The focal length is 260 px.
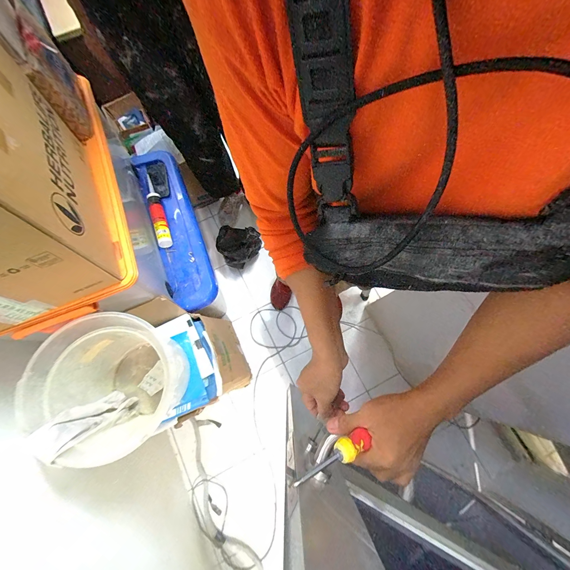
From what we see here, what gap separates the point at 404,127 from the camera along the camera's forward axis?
0.19 m

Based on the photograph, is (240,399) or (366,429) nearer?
(366,429)

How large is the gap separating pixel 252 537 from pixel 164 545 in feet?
1.11

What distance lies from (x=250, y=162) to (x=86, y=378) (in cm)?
68.7

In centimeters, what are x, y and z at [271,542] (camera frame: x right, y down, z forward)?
(-5.7, 105.9, 107.3)

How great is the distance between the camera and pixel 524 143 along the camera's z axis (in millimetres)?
171

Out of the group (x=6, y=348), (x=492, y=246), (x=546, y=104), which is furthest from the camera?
(x=6, y=348)

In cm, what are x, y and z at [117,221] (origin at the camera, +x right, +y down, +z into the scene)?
(-40.7, -15.5, 63.3)

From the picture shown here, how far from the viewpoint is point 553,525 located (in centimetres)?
91.1

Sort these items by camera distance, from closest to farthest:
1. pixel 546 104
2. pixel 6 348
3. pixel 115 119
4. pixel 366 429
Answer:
pixel 546 104
pixel 366 429
pixel 6 348
pixel 115 119

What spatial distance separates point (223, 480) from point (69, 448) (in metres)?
0.84

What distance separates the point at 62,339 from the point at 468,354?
73.5 centimetres

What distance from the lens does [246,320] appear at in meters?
1.32

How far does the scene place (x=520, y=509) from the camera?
3.276 feet

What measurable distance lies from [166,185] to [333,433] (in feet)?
3.34

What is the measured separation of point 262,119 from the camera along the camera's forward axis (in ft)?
0.76

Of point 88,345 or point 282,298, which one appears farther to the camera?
point 282,298

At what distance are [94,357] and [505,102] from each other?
84.5cm

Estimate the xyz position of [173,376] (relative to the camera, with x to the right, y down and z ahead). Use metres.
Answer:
(-0.240, 0.196, 0.560)

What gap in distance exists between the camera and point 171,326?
824 millimetres

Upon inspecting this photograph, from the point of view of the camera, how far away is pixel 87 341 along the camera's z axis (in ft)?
1.95

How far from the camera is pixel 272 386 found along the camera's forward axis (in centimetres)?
125.1

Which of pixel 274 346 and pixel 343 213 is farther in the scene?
pixel 274 346
